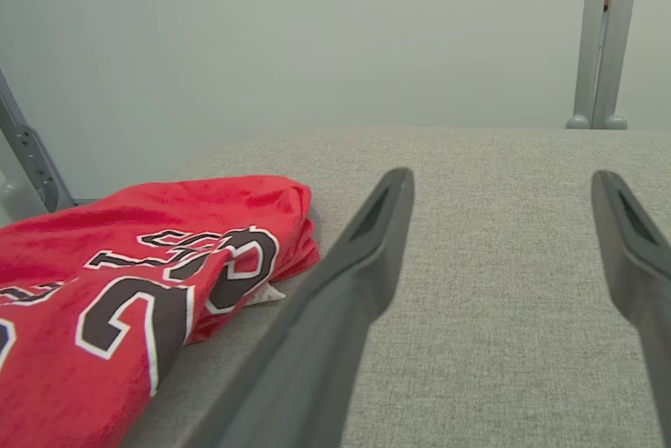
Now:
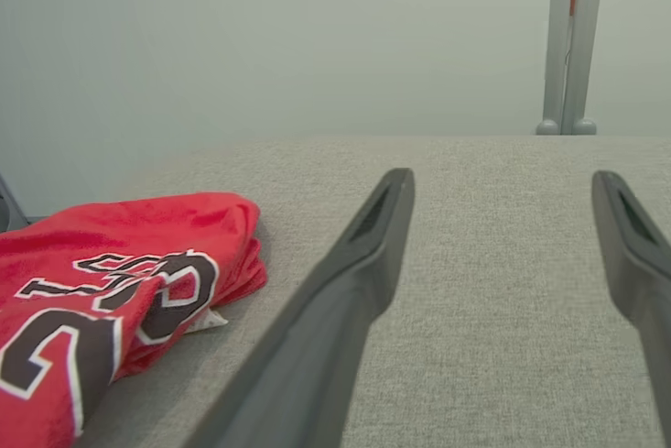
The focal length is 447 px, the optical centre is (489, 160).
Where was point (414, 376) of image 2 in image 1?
[462, 353]
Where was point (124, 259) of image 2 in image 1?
[185, 235]
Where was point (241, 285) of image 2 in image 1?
[297, 262]
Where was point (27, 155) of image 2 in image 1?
[76, 139]
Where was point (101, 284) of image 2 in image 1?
[165, 257]
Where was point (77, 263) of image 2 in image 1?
[141, 238]
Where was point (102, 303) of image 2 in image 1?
[172, 274]
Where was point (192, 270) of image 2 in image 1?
[256, 245]
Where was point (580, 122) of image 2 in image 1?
[611, 118]
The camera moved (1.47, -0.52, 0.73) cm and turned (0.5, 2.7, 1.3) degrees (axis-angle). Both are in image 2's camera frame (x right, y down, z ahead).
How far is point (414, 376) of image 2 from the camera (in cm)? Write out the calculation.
Match in image 1: (462, 353)
Lens distortion: small
Without the rotation = (462, 353) rotated by (-0.5, -2.7, -1.3) degrees = (445, 359)
Disparity in x = 445 - 414 = 31 px
Pixels from centre = 445 - 489 = -44 px
Depth = (focal length * move right - pixels from centre * move ahead) / disparity = (447 * 1.47 - (-44) * 0.73) / 31 = (657.09 - (-32.12)) / 31 = 689.21 / 31 = 22.2 cm
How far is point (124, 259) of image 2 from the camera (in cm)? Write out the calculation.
Match in image 1: (185, 235)
Lens distortion: too large to triangulate
Depth: about 26.5 cm
